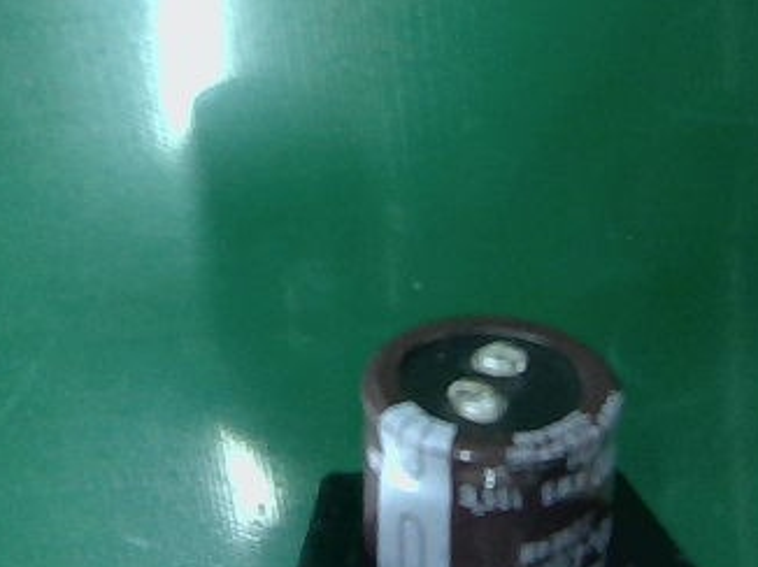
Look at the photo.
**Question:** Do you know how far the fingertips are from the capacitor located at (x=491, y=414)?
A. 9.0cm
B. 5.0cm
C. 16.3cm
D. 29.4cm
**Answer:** B. 5.0cm

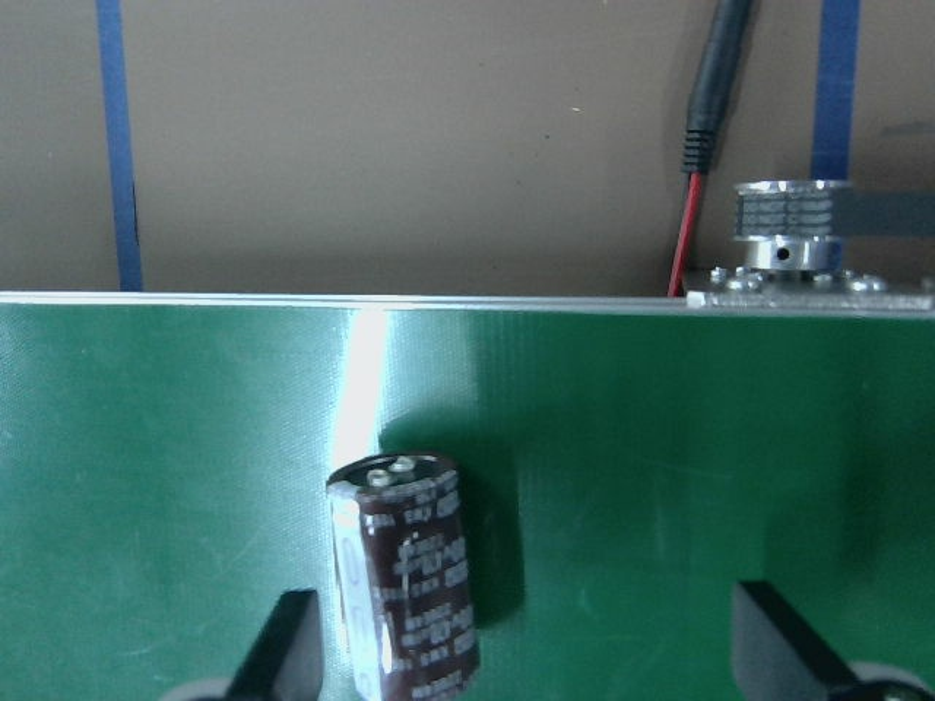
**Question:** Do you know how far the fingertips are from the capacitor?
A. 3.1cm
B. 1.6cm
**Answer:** A. 3.1cm

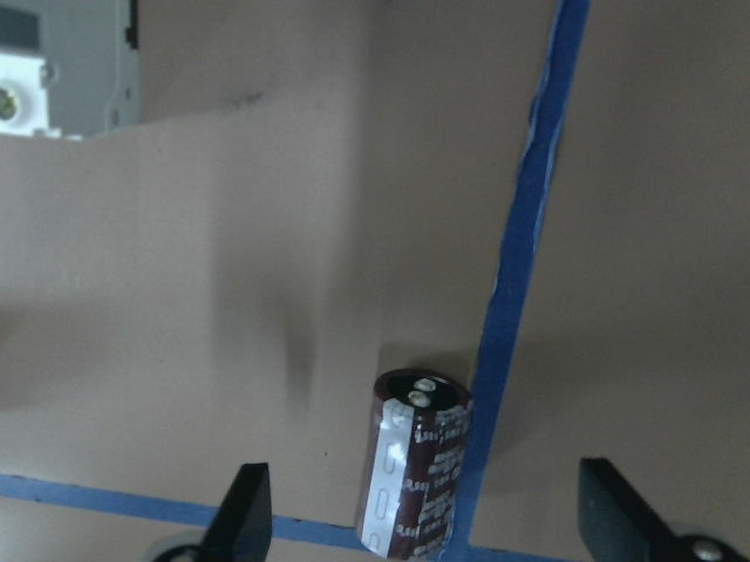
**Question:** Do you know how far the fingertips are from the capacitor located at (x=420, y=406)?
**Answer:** 2.3cm

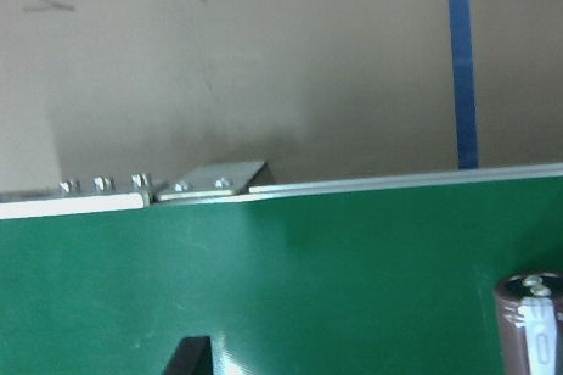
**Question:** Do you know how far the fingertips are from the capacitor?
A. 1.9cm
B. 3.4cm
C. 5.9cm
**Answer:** C. 5.9cm

